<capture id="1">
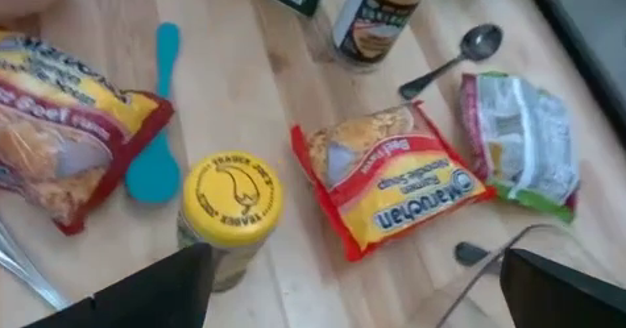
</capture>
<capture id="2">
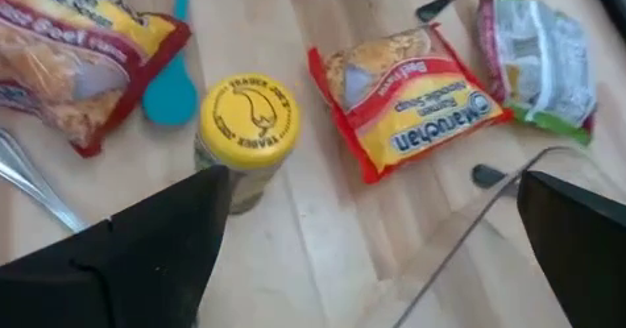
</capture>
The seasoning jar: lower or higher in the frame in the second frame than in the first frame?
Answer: higher
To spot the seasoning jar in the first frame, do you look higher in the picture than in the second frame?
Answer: no
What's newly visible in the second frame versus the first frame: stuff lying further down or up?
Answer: down
